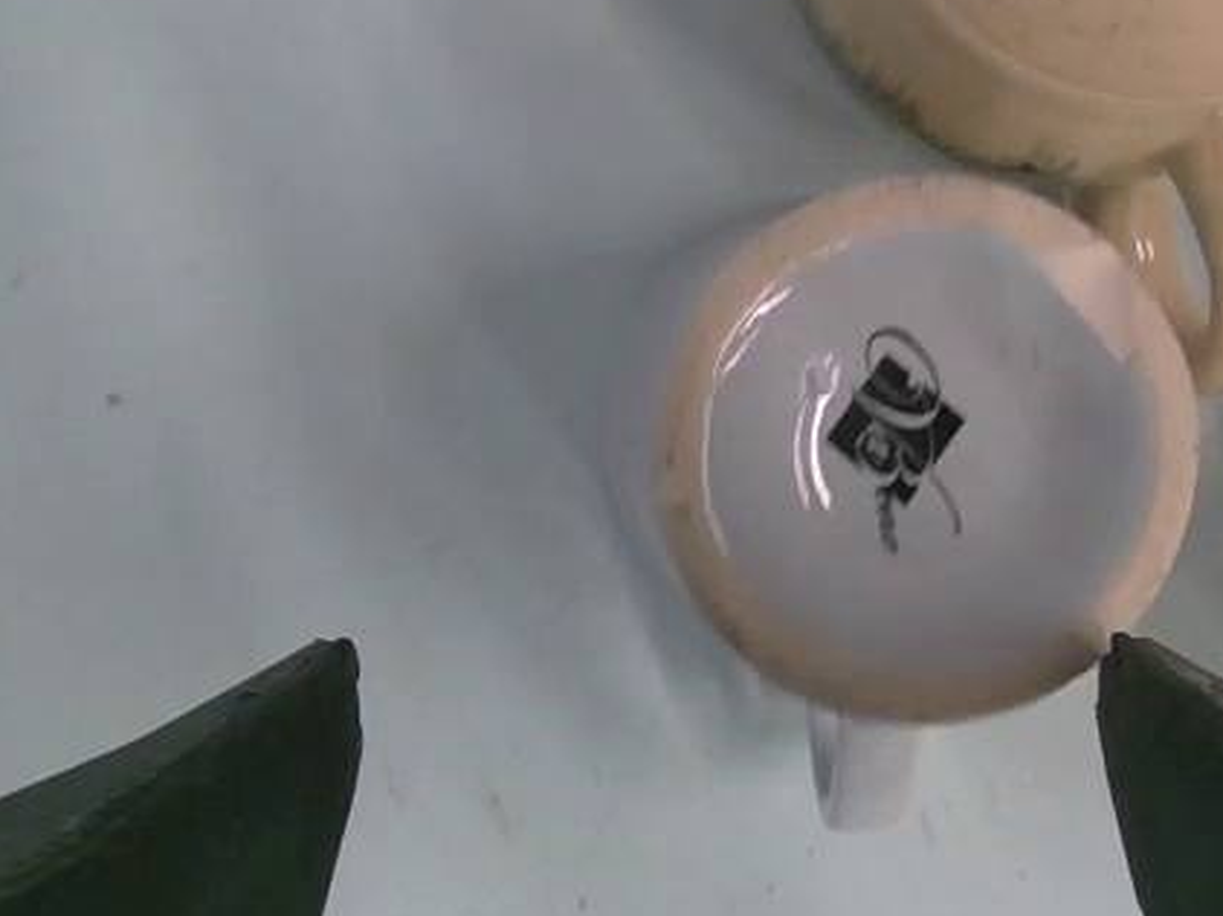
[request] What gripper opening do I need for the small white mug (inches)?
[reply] 2.6 in
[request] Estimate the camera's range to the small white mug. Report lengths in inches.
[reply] 6.2 in
